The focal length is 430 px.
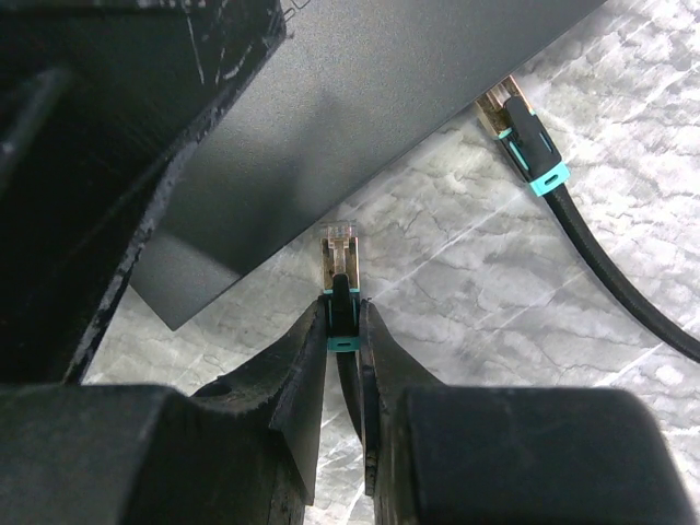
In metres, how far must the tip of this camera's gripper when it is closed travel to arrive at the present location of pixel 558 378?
0.082

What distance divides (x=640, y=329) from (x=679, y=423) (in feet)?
0.139

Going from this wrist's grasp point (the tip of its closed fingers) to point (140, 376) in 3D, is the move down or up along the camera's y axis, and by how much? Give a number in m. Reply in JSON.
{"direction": "down", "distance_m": 0.025}

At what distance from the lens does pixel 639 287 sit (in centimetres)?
14.5

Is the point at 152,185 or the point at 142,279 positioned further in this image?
the point at 142,279

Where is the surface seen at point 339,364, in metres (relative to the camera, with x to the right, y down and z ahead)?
(-0.007, 0.037, 0.152)

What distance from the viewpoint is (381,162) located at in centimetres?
11.4

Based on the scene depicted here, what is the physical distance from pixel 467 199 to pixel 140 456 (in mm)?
125

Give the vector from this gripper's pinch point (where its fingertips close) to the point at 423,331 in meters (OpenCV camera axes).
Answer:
(0.028, 0.007, 0.003)

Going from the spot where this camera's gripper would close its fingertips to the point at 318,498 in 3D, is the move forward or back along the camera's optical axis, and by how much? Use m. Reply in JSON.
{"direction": "forward", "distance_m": 0.022}

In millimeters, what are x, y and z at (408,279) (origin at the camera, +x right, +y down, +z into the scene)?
(17, 7, 148)

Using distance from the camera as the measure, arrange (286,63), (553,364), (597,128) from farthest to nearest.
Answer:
(553,364), (597,128), (286,63)

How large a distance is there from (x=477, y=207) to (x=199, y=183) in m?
0.086

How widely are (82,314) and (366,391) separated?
46mm

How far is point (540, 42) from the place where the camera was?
0.106 metres

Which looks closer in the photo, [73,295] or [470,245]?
[73,295]

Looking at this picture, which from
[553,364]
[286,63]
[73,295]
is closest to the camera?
[73,295]

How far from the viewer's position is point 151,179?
0.063 m

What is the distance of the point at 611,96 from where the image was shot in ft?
0.430

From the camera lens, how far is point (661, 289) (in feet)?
0.477

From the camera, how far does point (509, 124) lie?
0.116 m

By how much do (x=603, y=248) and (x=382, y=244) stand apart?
7.2 centimetres

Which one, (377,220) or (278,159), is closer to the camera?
(278,159)

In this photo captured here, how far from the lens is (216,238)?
12.1cm

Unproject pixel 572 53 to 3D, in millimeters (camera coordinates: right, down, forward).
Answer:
(64, -62, 128)

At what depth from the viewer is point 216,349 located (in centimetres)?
15.7

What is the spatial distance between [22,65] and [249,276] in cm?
11.2
